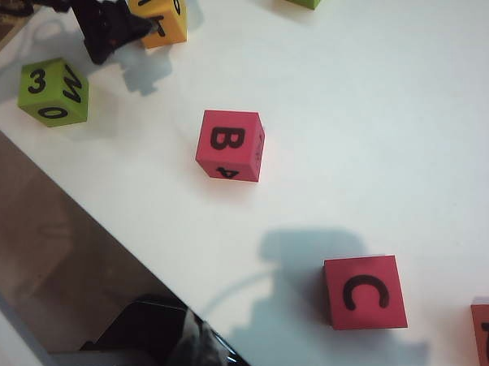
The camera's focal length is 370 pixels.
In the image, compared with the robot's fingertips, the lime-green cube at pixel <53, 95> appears higher.
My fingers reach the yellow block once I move 66 millimetres to the left, 16 millimetres up and 386 millimetres forward.
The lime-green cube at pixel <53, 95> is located 365 millimetres from the end effector's fingertips.
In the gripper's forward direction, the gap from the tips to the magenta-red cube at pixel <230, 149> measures 235 millimetres.
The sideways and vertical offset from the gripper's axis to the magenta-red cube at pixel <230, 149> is 1 millimetre to the right and 55 millimetres down.
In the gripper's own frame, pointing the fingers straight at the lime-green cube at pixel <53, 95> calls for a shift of 184 millimetres to the left and 32 millimetres down.
